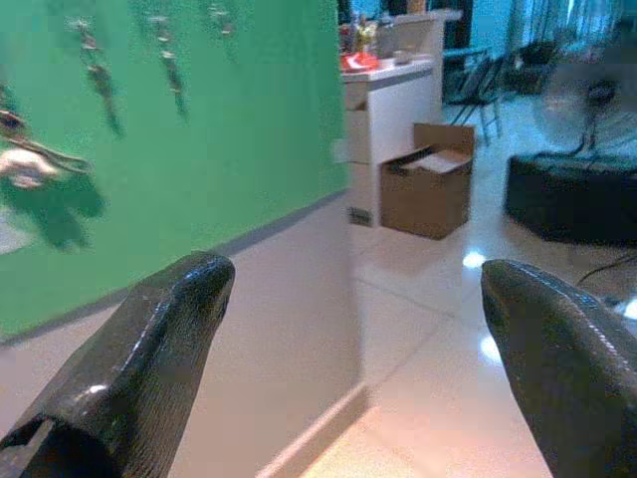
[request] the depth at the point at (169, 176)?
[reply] About 507 millimetres from the camera.
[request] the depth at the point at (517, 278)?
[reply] About 89 millimetres from the camera.
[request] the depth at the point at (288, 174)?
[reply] About 640 millimetres from the camera.
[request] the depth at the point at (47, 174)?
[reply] About 418 millimetres from the camera.
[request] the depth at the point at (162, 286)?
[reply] About 77 millimetres from the camera.
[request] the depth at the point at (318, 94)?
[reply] About 632 millimetres from the camera.
